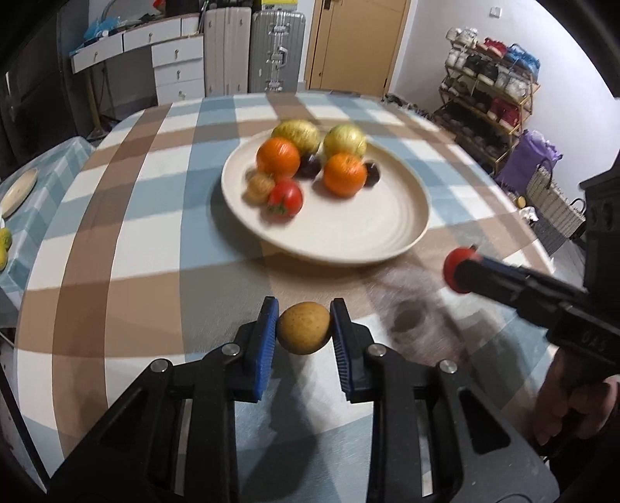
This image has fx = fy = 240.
Q1. Before I do anything, I need to know how wide the red tomato near [285, 201] is. Give it in centimetres.
A1. 2.7 cm

Q2. Guess how far the red tomato near [285, 201] is from the lens. Give it in centimetres.
A2. 18.2 cm

Q3. What is the distance between the camera and the cream plate near [375, 226]? Give it in centimetres.
A3. 21.1 cm

